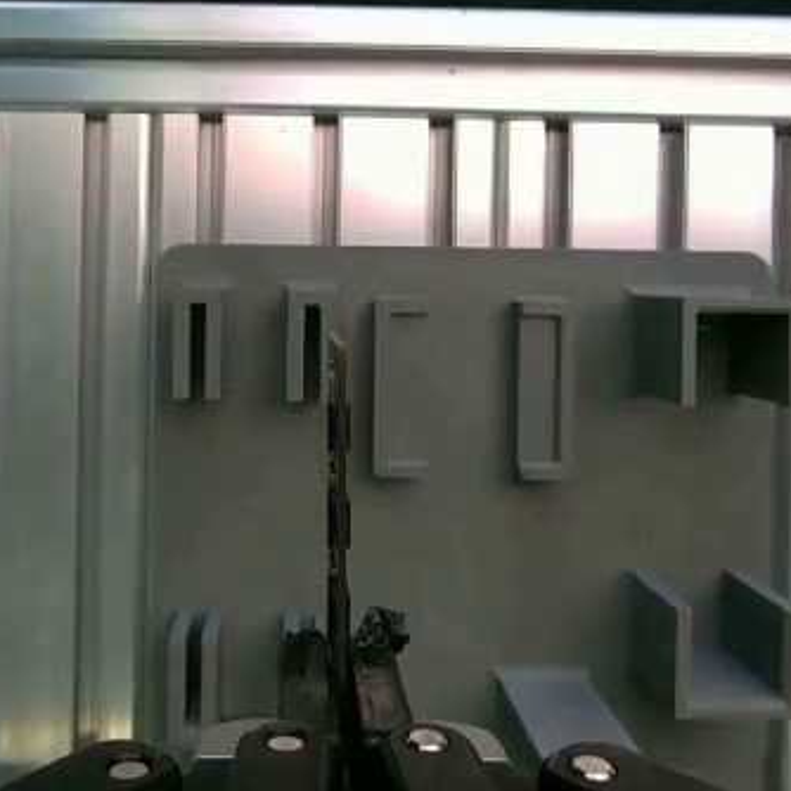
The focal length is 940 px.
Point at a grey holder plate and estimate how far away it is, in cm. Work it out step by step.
Pixel: (569, 448)
Edges: (153, 507), (771, 524)
Size in pixels = √((771 - 153)² + (524 - 507)²) = 618 px
Real size ≈ 20.9 cm
Depth = focal length × real size / size in pixels = 940 × 20.9 / 618 = 31.8 cm
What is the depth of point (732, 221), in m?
0.32
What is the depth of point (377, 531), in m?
0.32
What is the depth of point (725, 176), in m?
0.32
